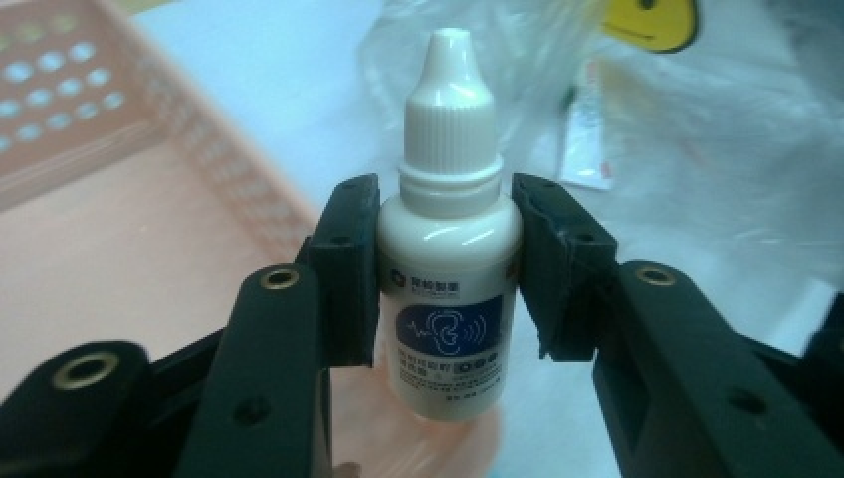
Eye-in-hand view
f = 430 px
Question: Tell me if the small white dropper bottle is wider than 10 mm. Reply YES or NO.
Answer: YES.

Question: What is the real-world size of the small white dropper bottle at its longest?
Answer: 90 mm.

